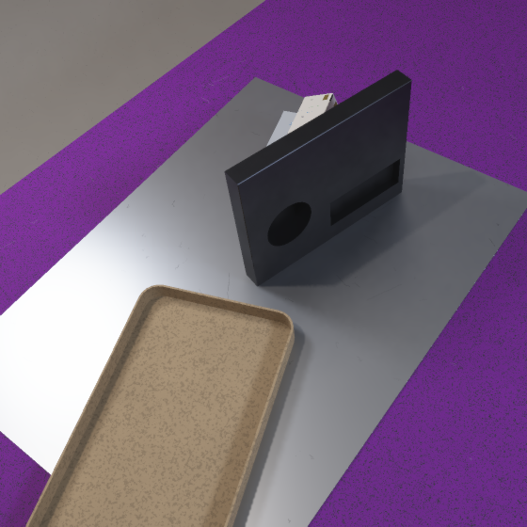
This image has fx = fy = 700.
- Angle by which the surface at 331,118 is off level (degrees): 0°
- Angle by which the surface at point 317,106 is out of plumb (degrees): 69°
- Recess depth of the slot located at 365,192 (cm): 0.9 cm
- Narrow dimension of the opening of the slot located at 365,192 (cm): 3.7 cm
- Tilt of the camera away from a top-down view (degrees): 36°
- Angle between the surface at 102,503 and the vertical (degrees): 90°
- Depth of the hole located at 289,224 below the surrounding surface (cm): 1.9 cm
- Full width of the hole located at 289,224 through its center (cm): 5.4 cm
